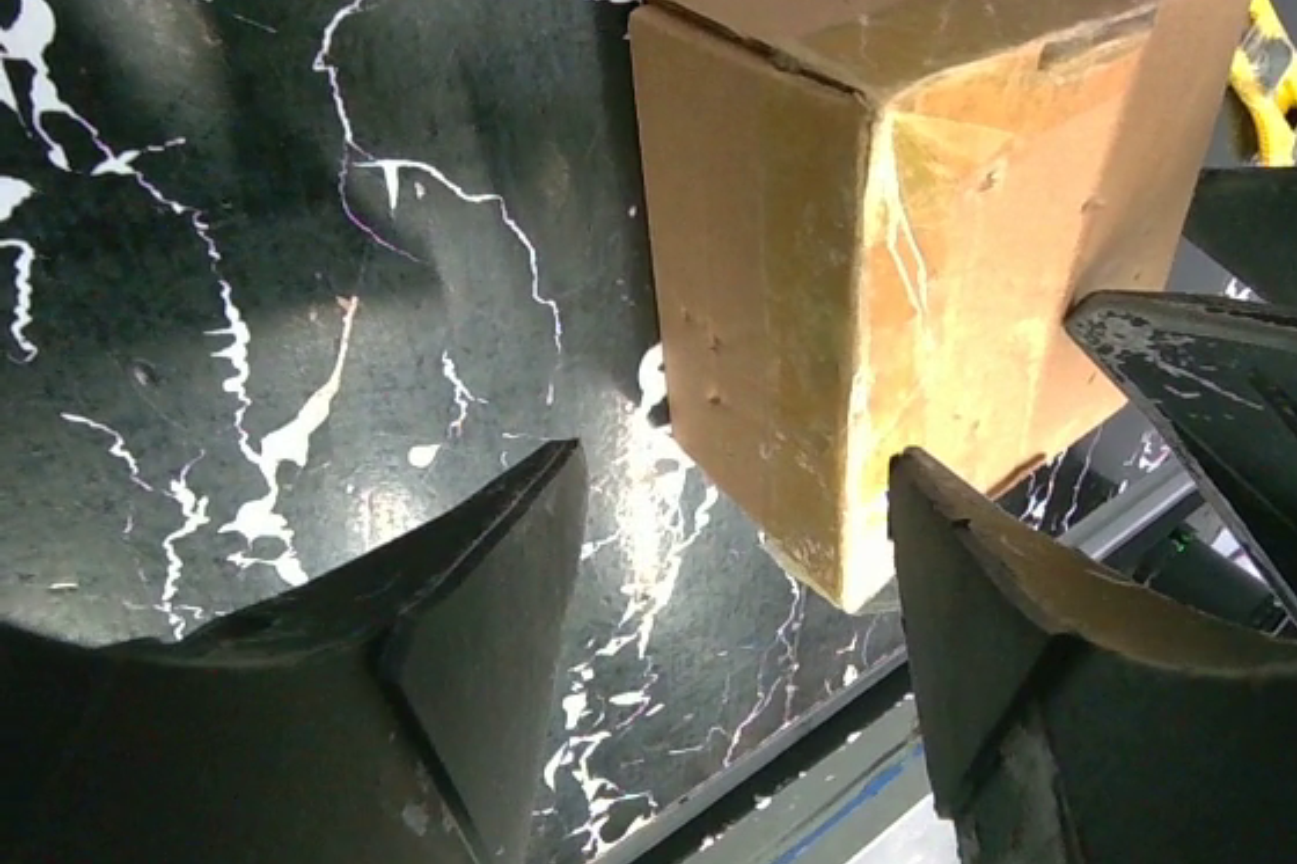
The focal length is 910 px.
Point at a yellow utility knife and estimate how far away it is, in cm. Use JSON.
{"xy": [1274, 82], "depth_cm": 31.4}
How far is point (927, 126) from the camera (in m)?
0.13
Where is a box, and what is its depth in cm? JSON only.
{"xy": [929, 133], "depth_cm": 13.0}
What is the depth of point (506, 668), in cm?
10.2
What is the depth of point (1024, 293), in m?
0.17
